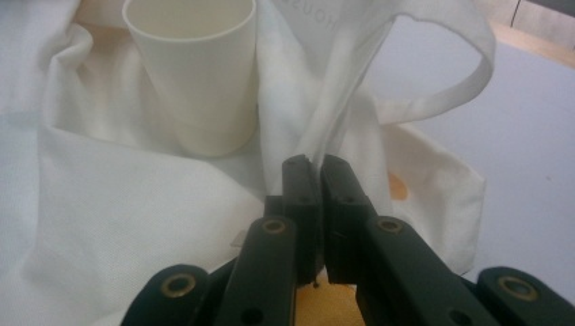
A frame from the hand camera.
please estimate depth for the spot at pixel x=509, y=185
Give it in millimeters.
It's roughly 233 millimeters from the lens.
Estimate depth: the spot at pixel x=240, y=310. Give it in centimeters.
4.9 centimeters from the camera.
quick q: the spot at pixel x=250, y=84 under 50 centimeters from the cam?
yes
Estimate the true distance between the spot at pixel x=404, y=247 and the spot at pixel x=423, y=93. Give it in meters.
Estimated: 0.271 meters.
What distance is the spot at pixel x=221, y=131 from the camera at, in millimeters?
Approximately 202 millimeters.
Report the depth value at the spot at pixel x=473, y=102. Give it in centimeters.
I'd say 28.9 centimeters.
